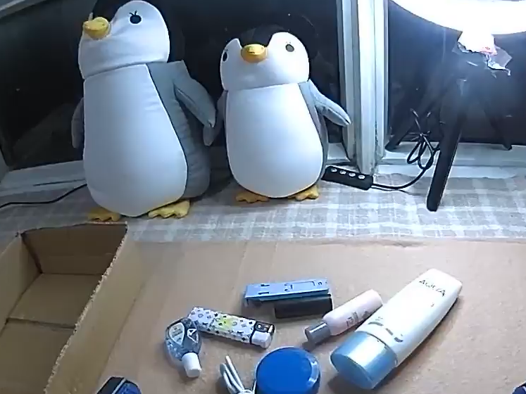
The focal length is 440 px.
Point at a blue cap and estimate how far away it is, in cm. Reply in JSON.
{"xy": [362, 359], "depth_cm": 31.4}
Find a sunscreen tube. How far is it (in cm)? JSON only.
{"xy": [410, 315], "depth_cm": 34.7}
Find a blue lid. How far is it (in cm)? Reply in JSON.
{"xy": [288, 372], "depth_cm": 32.6}
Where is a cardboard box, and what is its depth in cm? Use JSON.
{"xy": [18, 359], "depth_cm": 34.5}
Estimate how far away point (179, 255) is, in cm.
46.8
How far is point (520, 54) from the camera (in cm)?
51.0
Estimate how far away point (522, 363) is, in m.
0.331
